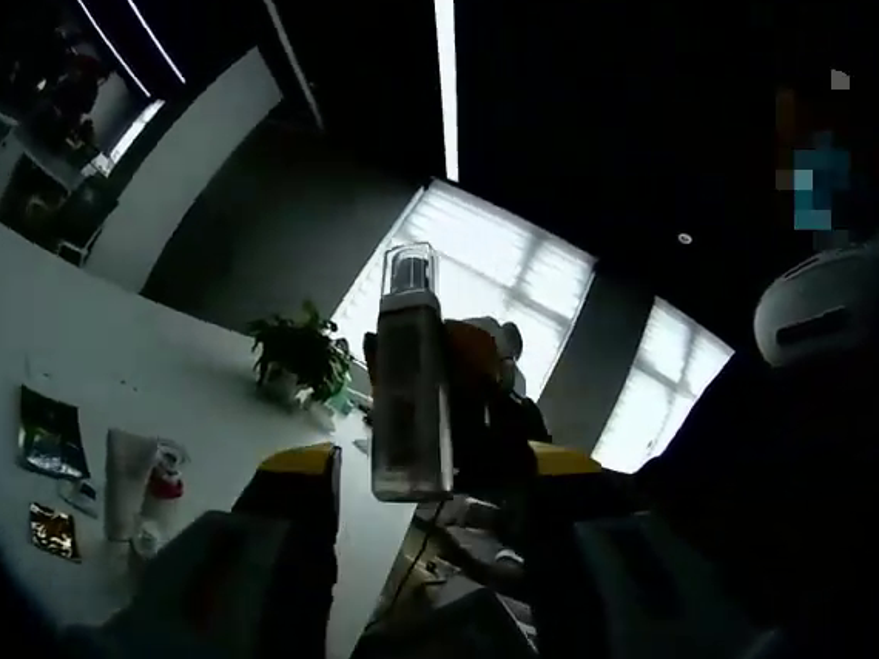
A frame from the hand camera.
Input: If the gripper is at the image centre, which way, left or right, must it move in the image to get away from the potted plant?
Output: Right
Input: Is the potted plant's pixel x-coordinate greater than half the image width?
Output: No
